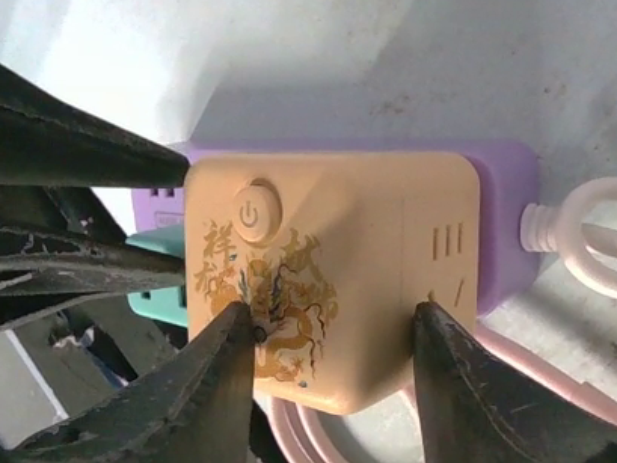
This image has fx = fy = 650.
**Question:** Estimate the distance that separates the surface at (80, 444) and the surface at (427, 383). Measure in inches. Return JSON.
**Answer:** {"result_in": 2.3}

**Question:** closer to camera: the surface at (531, 249) or the surface at (317, 171)? Return JSON.
**Answer:** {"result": "surface at (317, 171)"}

**Question:** Which is farther away in this picture, the surface at (427, 383) or the surface at (358, 251)? Return JSON.
**Answer:** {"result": "surface at (358, 251)"}

**Question:** Distance of the surface at (233, 116) from the lens (inches)? Return JSON.
**Answer:** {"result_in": 10.6}

**Question:** Can you tell how far the surface at (527, 195) is from the camera (inches)? Return JSON.
**Answer:** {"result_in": 7.4}

**Question:** Less than 2 inches from the camera: is that where the surface at (80, 444) is? Return JSON.
**Answer:** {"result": false}

